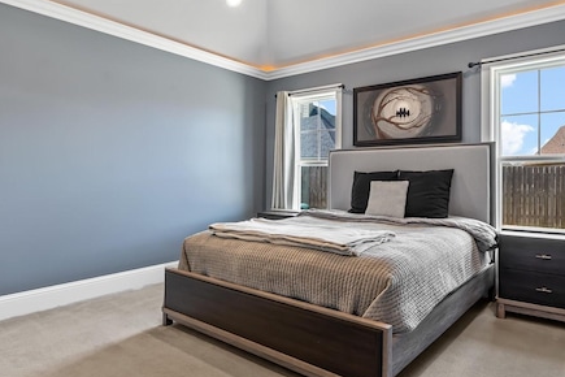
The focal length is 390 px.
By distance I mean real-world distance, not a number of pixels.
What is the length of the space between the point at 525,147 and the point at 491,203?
60 cm

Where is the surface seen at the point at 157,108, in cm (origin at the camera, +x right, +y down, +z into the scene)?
(-128, -84, 429)

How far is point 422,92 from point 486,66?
0.66 metres

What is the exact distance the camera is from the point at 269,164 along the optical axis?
547 cm

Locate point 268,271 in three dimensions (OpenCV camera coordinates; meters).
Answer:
(-0.07, 0.47, 2.28)

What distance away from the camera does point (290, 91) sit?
5.15m

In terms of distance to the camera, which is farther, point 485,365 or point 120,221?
point 120,221

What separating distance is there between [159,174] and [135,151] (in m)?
0.34

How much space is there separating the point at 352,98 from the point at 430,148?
4.04 ft

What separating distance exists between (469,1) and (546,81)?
990 mm

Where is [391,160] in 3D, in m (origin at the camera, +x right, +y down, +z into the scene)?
(1.16, -0.30, 4.01)

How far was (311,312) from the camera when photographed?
2.00 meters

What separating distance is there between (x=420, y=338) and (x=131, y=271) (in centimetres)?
304

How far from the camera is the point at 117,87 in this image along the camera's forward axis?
157 inches

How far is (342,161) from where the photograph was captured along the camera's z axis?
4440 mm

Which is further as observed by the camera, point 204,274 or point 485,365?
point 204,274

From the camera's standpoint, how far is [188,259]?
2867mm

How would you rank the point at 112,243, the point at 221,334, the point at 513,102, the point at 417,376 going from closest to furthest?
the point at 417,376
the point at 221,334
the point at 513,102
the point at 112,243

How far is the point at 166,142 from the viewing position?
438 centimetres

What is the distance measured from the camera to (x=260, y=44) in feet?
16.1

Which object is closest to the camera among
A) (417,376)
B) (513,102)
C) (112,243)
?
(417,376)

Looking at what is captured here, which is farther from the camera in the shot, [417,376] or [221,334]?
[221,334]

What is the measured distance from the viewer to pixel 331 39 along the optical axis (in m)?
4.43
